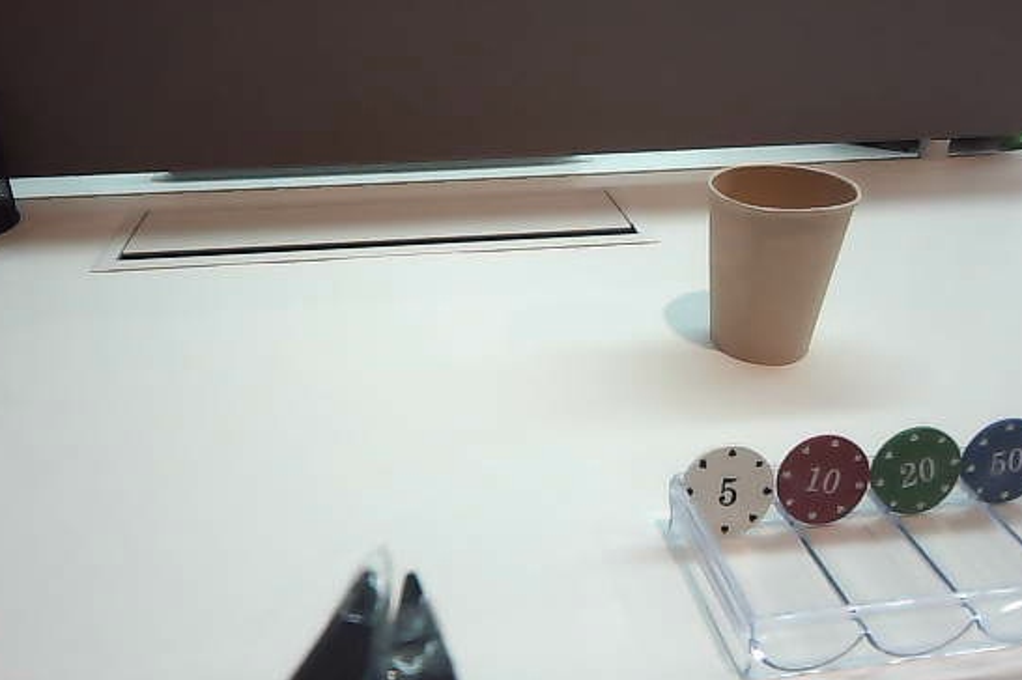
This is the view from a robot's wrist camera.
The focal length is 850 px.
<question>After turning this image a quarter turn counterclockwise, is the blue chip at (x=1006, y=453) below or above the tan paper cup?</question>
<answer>Above.</answer>
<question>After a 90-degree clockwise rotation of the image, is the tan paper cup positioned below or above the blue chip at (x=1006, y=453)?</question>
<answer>Above.</answer>
